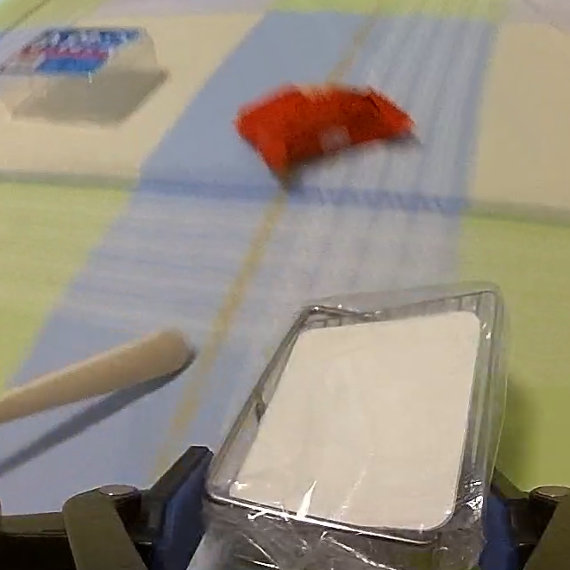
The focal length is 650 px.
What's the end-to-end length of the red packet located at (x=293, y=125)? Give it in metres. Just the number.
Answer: 0.062
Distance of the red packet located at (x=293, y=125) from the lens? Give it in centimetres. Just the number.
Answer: 25.2
